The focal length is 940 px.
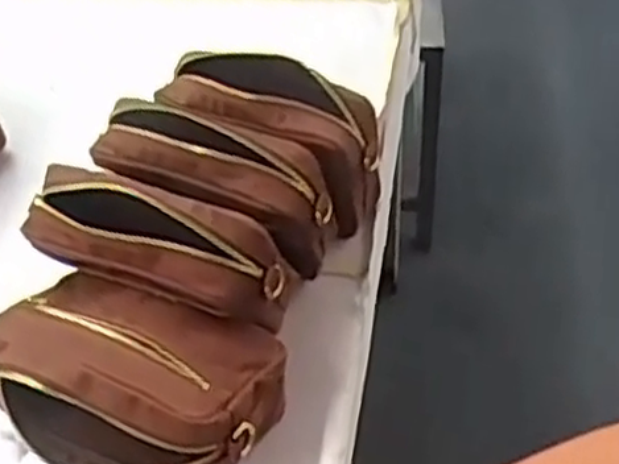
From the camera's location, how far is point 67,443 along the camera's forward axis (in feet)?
1.973

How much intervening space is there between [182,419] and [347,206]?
24.1 cm

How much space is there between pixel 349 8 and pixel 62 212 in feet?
1.503

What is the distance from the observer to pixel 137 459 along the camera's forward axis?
1.973 feet

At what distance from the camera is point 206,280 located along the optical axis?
0.617 metres

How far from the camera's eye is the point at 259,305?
664 millimetres

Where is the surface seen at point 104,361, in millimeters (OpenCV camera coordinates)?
(-127, 81, 584)

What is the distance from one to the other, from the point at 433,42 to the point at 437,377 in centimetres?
92.7

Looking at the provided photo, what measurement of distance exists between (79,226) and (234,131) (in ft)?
0.436

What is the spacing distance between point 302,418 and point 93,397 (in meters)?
0.153

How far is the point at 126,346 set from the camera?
0.596 metres

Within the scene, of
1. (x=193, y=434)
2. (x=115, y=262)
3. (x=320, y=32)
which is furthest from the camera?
(x=320, y=32)

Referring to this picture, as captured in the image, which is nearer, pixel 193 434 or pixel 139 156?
pixel 193 434

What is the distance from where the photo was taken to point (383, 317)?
197.4cm

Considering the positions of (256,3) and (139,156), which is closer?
(139,156)

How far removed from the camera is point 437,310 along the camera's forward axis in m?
2.016

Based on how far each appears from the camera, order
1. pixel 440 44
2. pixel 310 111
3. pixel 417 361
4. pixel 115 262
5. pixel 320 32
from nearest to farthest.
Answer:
1. pixel 115 262
2. pixel 310 111
3. pixel 320 32
4. pixel 440 44
5. pixel 417 361

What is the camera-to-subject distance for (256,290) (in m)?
0.644

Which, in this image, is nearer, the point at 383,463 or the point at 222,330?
the point at 222,330

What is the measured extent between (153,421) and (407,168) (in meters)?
1.140

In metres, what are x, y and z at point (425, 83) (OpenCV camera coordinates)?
(0.190, -0.242, 1.528)

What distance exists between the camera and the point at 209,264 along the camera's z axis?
2.027 ft

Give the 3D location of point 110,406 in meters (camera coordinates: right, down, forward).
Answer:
(-0.121, 0.106, 0.572)
